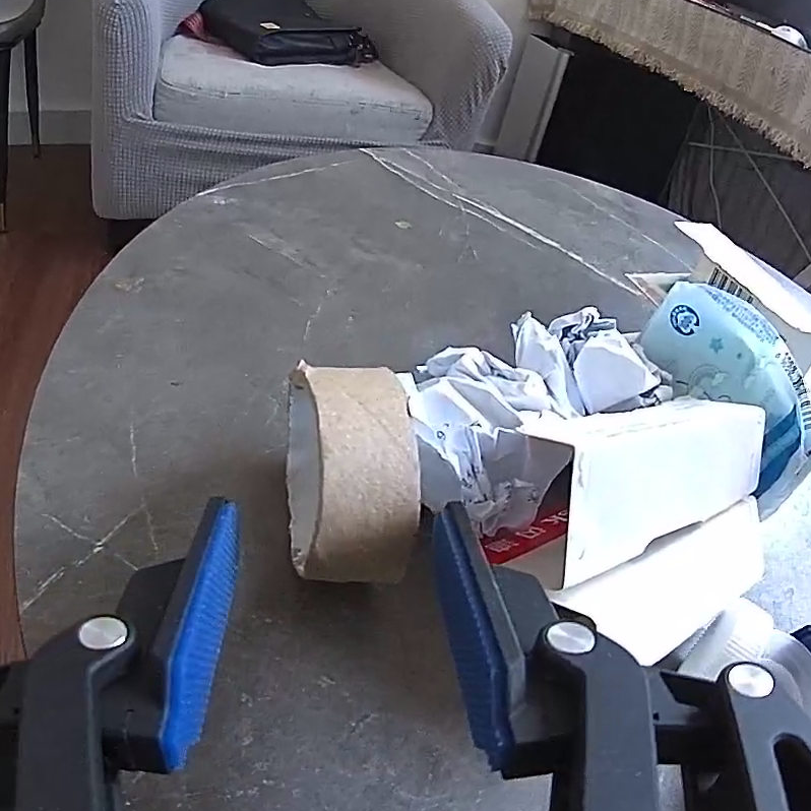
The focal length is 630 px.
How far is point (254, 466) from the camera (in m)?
0.166
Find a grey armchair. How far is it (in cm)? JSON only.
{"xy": [291, 104], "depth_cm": 96.2}
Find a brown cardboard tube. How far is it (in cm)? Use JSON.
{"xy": [353, 474], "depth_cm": 12.1}
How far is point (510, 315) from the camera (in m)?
0.248
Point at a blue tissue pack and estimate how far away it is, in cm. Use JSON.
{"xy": [739, 357], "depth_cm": 16.5}
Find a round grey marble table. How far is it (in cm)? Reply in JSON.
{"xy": [241, 296], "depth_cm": 22.4}
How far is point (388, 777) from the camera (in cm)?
10.8
